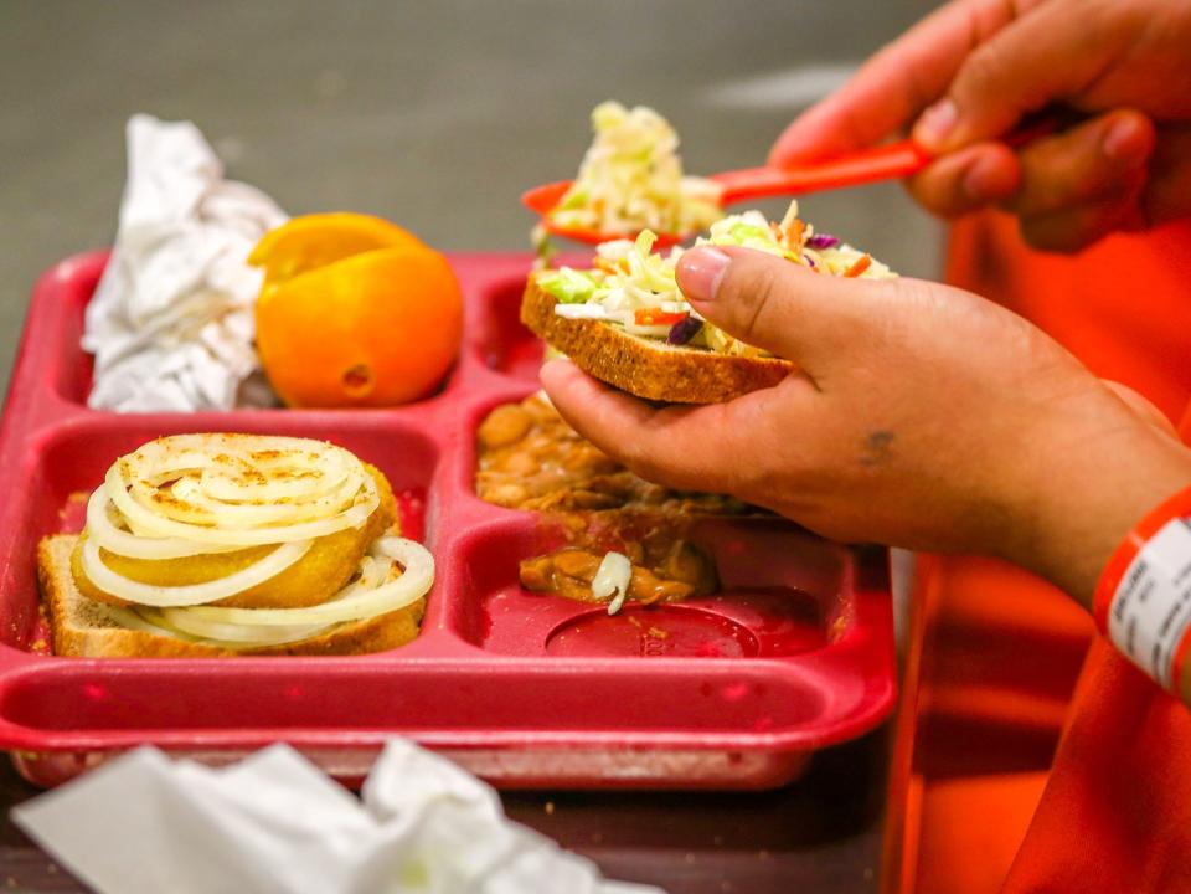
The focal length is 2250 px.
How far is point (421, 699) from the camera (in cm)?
58.8
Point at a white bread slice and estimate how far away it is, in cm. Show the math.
Position in the image: (123, 642)
Opposite edges: (49, 609), (417, 635)
Apparent size = sqrt((417 - 49)^2 + (635 - 609)^2) = 369 px
Actual size ≈ 10.0 cm
Distance = focal length * actual size / apparent size = 2250 * 10.0 / 369 = 61.0 cm
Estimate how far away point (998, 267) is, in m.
0.895
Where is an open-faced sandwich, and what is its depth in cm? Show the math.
Position in the image: (235, 556)
Opposite edges: (37, 560), (424, 549)
Apparent size = sqrt((424 - 37)^2 + (560 - 549)^2) = 387 px
Actual size ≈ 10.4 cm
Distance = focal length * actual size / apparent size = 2250 * 10.4 / 387 = 60.5 cm
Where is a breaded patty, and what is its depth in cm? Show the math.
Position in the image: (269, 592)
Opposite edges: (81, 590), (396, 523)
Apparent size = sqrt((396 - 81)^2 + (590 - 523)^2) = 322 px
Actual size ≈ 8.6 cm
Distance = focal length * actual size / apparent size = 2250 * 8.6 / 322 = 60.1 cm
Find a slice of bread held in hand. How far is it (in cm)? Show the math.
Position in the image: (663, 322)
Opposite edges: (536, 333), (890, 270)
Apparent size = sqrt((890 - 536)^2 + (333 - 270)^2) = 360 px
Actual size ≈ 10.4 cm
Distance = focal length * actual size / apparent size = 2250 * 10.4 / 360 = 65.0 cm
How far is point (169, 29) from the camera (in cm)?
92.4
